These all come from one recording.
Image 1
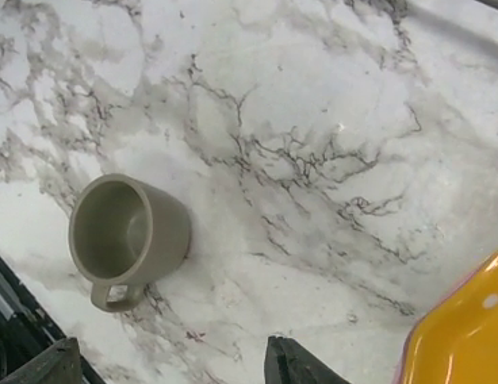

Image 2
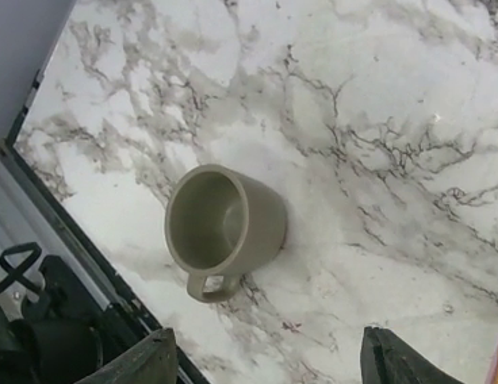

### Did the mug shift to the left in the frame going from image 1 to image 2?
no

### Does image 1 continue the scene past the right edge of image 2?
yes

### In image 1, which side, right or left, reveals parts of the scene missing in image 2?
right

